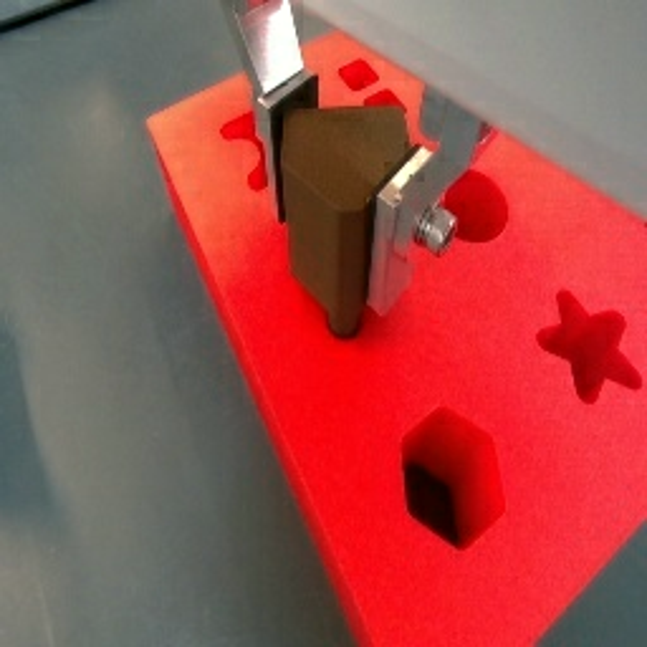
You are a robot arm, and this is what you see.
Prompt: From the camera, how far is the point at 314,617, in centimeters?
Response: Close to 15.5 centimeters.

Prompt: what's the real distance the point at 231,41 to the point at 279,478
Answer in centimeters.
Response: About 26.2 centimeters, straight-line.

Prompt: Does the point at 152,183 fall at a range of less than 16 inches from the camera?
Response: Yes

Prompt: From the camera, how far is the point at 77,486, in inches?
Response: That's 6.9 inches.

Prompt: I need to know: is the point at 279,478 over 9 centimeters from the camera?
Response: Yes

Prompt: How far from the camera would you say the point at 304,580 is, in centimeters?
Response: It's about 16.0 centimeters away.

